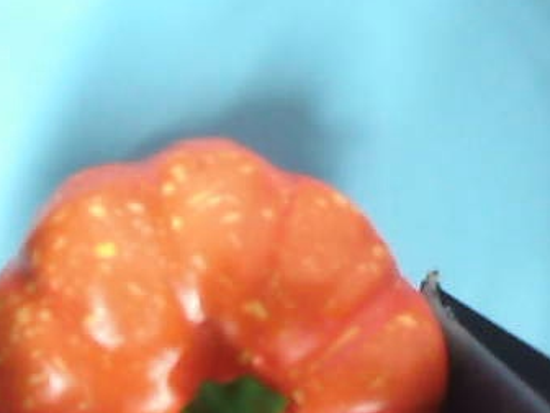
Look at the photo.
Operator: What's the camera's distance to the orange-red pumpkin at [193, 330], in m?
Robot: 0.103
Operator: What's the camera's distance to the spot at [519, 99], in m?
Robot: 0.170
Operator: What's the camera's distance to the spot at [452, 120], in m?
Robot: 0.170
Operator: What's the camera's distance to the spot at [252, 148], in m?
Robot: 0.164
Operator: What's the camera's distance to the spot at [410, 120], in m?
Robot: 0.169
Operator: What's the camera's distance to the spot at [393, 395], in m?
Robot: 0.107
